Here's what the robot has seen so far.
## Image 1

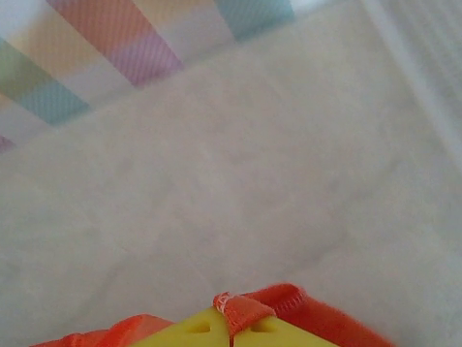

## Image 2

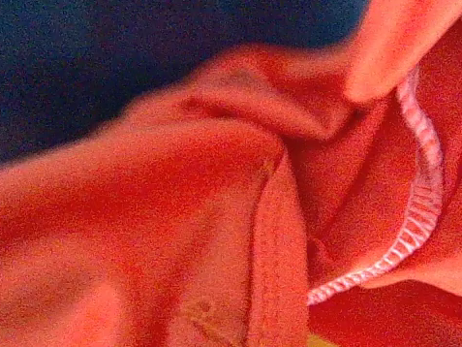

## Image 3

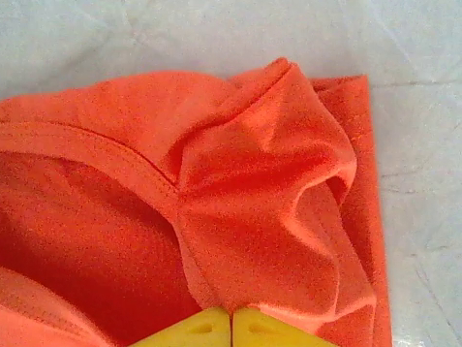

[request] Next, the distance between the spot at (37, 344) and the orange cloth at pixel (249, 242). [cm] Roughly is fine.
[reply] 10
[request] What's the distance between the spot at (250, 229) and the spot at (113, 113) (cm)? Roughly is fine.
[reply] 7
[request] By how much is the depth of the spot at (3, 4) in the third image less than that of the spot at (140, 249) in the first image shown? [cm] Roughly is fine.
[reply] 31
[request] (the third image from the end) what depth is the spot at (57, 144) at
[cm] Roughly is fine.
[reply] 62
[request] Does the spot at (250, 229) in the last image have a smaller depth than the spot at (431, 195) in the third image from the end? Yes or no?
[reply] yes
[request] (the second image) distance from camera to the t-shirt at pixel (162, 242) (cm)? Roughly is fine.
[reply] 9
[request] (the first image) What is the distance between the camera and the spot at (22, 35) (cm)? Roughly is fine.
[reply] 49
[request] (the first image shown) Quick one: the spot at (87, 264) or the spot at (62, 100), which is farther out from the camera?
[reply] spot at (62, 100)
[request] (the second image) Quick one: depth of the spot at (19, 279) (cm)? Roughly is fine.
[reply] 9
